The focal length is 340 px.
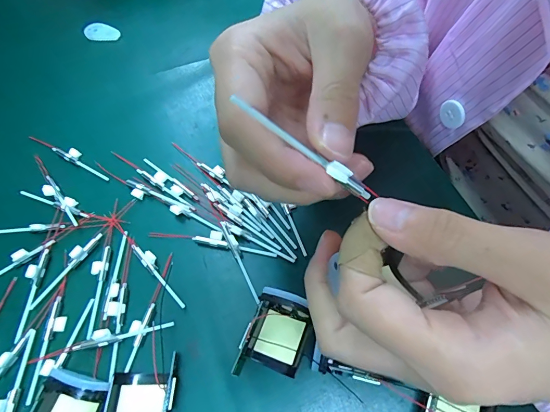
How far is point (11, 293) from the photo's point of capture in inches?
9.15

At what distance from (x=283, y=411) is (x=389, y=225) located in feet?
0.450

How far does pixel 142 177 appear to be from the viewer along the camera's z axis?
26.8 cm

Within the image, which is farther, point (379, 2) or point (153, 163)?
point (153, 163)

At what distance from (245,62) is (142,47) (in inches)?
11.16

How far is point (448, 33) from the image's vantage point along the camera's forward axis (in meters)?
0.215

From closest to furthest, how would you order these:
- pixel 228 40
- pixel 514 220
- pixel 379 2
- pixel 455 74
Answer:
pixel 228 40 < pixel 379 2 < pixel 455 74 < pixel 514 220

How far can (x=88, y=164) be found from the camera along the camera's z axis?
0.280 m

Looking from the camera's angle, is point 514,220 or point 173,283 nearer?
point 173,283

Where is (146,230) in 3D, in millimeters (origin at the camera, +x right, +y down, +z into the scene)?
(-93, 18, 252)

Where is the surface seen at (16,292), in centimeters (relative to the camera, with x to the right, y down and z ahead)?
(-17.0, 5.7, 23.3)

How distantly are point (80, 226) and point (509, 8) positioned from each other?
11.69 inches

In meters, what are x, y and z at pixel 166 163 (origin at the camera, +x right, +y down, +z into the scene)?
(-0.087, -0.035, 0.278)

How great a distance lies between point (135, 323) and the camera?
8.55 inches

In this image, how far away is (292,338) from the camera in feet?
0.679

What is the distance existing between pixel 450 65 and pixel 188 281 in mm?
225

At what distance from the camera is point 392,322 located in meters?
0.107

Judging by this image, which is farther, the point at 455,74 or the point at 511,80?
the point at 455,74

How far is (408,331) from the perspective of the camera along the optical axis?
104mm

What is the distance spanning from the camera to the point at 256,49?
5.18 inches

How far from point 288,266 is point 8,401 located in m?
0.176

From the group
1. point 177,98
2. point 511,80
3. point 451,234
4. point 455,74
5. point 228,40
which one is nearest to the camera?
point 451,234

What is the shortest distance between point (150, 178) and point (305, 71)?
169 mm
